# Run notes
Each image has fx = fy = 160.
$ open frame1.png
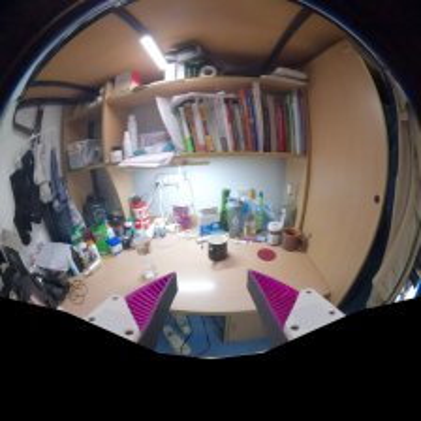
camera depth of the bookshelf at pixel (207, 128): 0.67 m
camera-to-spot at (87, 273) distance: 0.57 m
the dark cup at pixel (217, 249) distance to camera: 0.72 m
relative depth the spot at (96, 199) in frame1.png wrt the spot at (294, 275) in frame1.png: 0.30 m
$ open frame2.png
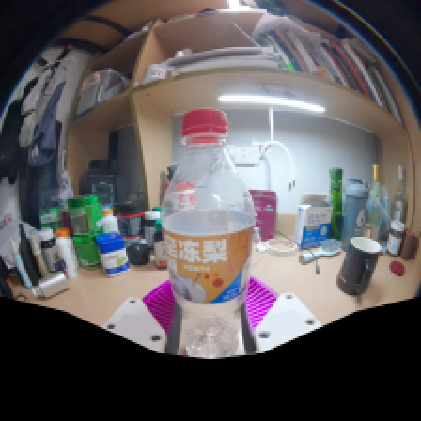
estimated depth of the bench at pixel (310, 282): 0.27 m
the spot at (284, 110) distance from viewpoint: 0.53 m
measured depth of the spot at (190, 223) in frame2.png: 0.08 m
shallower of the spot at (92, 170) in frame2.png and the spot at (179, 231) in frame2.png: The spot at (179, 231) in frame2.png
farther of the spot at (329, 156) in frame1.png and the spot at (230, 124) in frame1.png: The spot at (230, 124) in frame1.png
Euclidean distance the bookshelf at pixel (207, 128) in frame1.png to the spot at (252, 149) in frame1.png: 0.23 m
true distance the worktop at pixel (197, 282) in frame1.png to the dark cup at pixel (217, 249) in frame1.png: 0.18 m
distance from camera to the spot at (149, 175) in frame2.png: 0.48 m
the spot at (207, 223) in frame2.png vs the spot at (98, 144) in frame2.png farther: The spot at (98, 144) in frame2.png
